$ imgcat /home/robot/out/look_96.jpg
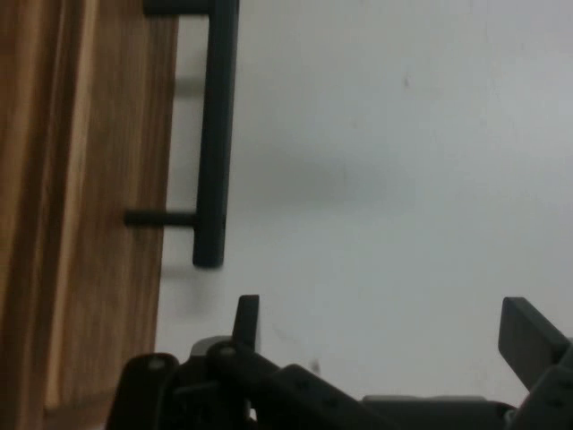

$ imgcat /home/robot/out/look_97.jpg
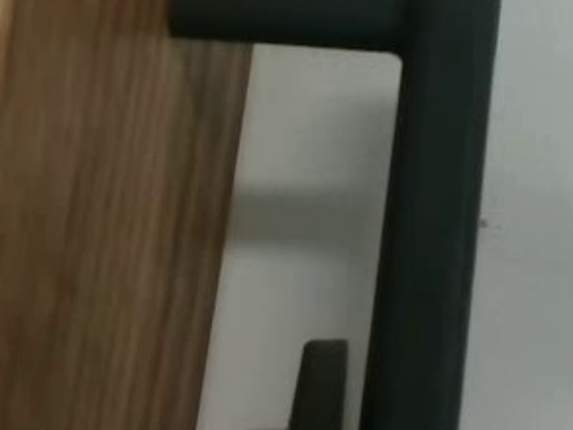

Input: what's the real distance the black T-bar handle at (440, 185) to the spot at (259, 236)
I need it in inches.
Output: 4.2
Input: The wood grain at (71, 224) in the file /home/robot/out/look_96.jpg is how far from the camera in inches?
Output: 9.6
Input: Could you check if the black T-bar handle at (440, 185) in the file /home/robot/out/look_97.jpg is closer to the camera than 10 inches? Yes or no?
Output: Yes
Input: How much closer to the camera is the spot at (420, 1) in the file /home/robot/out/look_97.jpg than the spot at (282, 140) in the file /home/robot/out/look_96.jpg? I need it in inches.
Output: 7.8
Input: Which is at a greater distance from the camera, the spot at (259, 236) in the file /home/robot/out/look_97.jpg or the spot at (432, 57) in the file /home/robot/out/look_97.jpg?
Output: spot at (259, 236) in the file /home/robot/out/look_97.jpg
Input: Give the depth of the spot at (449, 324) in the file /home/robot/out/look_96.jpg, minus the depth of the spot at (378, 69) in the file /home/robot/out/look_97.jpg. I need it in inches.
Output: 2.5
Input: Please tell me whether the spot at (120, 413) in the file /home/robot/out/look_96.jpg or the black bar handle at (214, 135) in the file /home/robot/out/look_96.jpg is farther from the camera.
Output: black bar handle at (214, 135) in the file /home/robot/out/look_96.jpg
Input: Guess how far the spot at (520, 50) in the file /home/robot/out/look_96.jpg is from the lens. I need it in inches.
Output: 14.1
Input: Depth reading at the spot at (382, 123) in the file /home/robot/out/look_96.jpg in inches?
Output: 14.3
